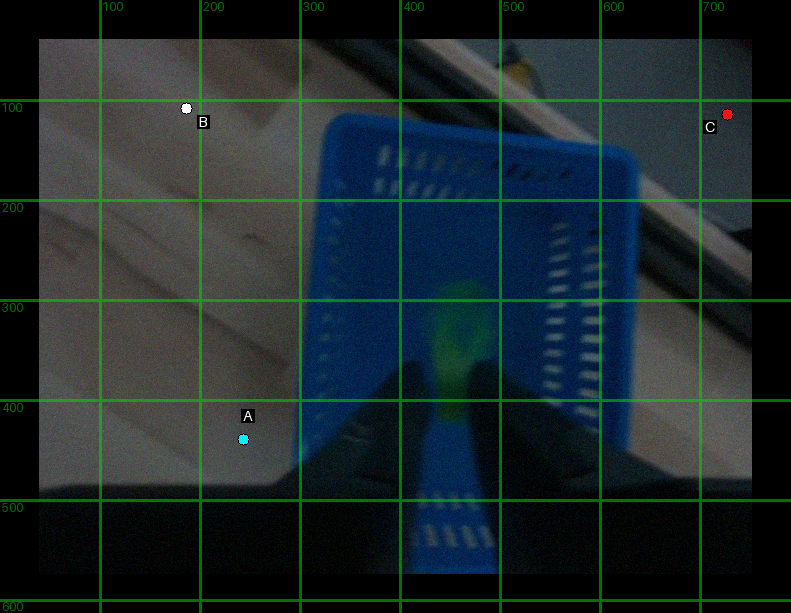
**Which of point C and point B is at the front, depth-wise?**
point B

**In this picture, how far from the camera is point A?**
roughly 8.2 inches

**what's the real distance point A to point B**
roughly 5.8 inches

